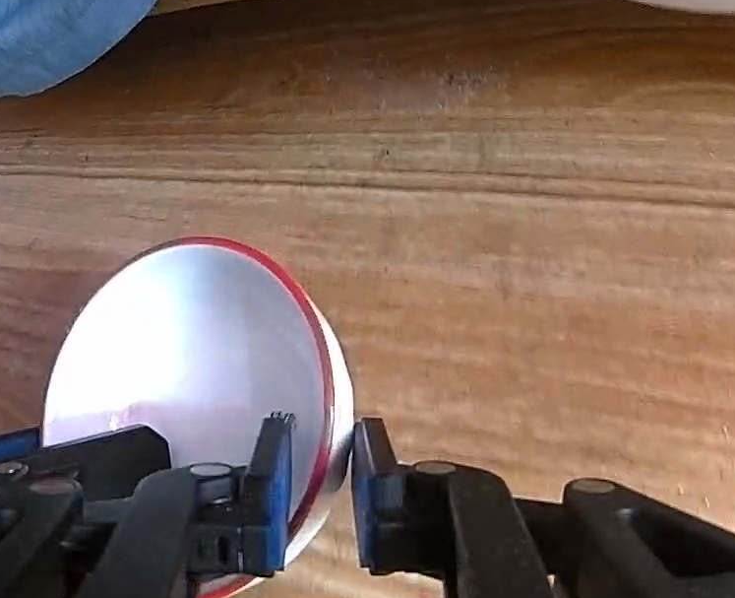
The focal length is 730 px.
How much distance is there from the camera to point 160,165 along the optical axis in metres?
0.257

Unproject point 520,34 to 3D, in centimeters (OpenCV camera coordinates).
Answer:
(4.7, -7.9, 20.6)

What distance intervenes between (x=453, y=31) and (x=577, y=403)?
123 mm

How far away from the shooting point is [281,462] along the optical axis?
0.118 meters

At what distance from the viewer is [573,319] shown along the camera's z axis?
171 millimetres

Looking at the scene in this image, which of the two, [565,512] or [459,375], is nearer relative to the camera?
[565,512]

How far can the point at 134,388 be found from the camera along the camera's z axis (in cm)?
16.9

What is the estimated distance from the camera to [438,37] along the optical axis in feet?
0.721

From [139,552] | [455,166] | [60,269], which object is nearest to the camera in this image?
[139,552]

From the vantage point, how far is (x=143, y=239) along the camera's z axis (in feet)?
0.814

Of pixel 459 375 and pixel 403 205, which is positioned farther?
pixel 403 205

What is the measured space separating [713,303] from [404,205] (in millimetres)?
89

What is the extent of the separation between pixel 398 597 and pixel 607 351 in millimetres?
76

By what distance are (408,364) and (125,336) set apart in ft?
0.234

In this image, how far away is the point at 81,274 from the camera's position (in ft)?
0.841

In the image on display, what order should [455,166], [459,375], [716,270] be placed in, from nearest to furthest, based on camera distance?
[716,270] < [459,375] < [455,166]

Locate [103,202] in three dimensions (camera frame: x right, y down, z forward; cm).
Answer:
(-10.1, -3.6, 26.5)

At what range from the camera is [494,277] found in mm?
184

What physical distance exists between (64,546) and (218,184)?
0.574 feet

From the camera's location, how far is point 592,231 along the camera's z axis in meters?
0.176

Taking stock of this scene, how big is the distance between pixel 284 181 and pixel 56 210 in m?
0.113

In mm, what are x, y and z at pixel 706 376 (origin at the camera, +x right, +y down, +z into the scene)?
(77, 18, 152)

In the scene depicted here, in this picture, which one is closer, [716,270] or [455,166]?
[716,270]
